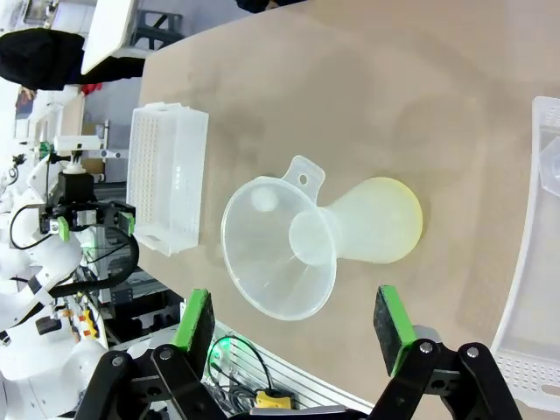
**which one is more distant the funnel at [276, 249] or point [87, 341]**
That's point [87, 341].

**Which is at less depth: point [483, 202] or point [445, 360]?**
The closer one is point [445, 360].

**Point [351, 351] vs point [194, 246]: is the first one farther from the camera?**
no

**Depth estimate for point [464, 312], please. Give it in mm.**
The camera is 323 millimeters from point [464, 312].

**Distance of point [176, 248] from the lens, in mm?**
I'd estimate 587 millimeters.

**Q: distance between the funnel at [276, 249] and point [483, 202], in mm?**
roughly 238 millimeters

